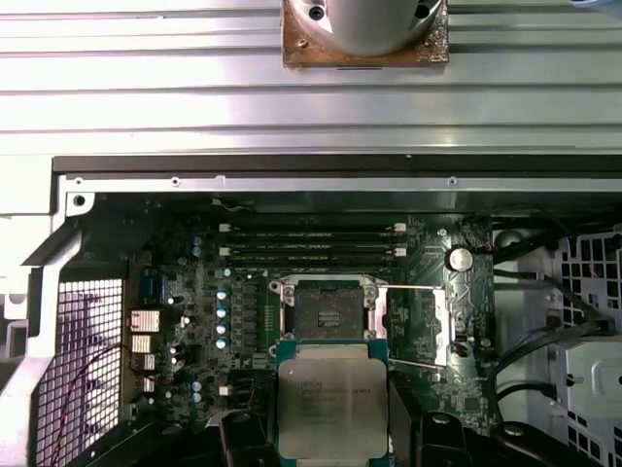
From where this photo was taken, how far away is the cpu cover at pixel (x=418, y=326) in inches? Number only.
13.1
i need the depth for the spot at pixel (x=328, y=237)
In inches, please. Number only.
13.3
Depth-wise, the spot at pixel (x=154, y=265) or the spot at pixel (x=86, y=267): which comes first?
spot at pixel (x=86, y=267)
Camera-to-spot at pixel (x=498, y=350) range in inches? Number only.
13.5
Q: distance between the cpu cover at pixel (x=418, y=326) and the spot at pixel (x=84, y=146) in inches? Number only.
14.0
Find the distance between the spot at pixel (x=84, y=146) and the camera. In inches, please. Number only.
14.6
